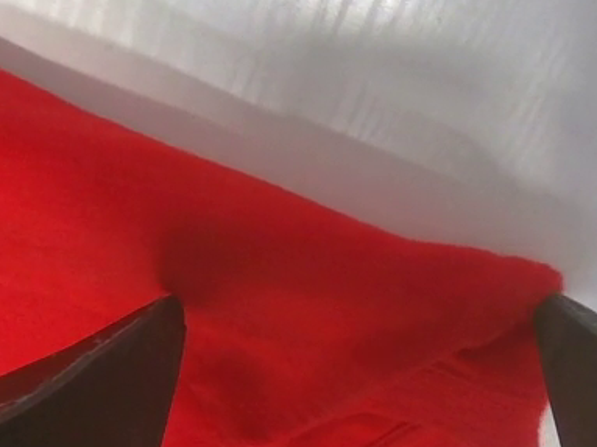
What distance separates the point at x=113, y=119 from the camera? ~15.3 cm
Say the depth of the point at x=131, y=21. ~14.1 cm
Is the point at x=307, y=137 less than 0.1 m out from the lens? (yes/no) no
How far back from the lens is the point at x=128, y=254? ~15.5 cm
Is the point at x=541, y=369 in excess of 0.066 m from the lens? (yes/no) yes
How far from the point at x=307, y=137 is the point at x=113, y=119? ~4.8 cm
